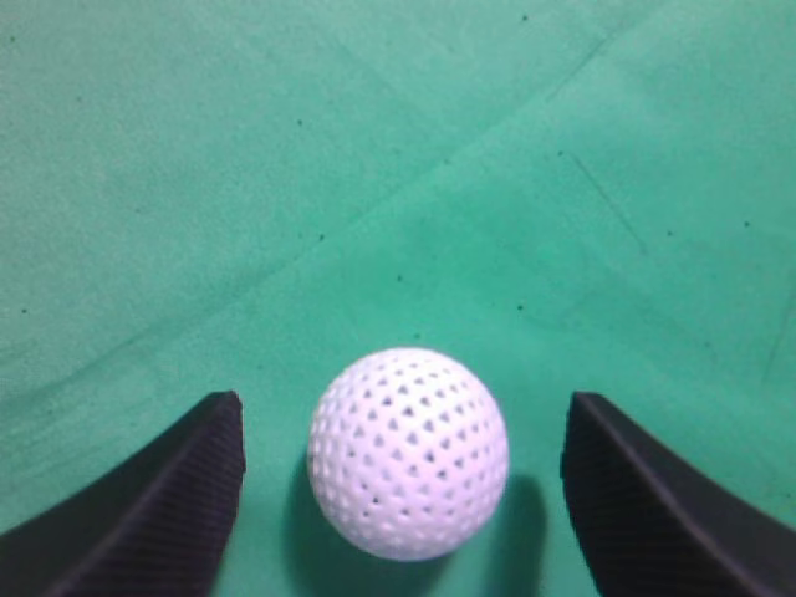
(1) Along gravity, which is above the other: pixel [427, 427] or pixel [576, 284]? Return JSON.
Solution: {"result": "pixel [427, 427]"}
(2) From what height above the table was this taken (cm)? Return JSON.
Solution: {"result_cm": 14.7}
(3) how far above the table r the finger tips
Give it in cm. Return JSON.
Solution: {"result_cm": 2.5}
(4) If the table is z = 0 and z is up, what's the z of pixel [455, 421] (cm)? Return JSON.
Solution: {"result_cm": 4.2}
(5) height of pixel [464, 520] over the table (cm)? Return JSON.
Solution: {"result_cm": 4.0}
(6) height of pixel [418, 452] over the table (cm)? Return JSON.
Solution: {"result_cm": 4.4}
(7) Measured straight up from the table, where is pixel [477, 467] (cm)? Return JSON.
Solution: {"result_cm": 4.1}
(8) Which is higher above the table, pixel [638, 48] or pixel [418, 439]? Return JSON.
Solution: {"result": "pixel [418, 439]"}
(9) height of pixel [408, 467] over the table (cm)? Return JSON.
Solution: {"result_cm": 4.4}
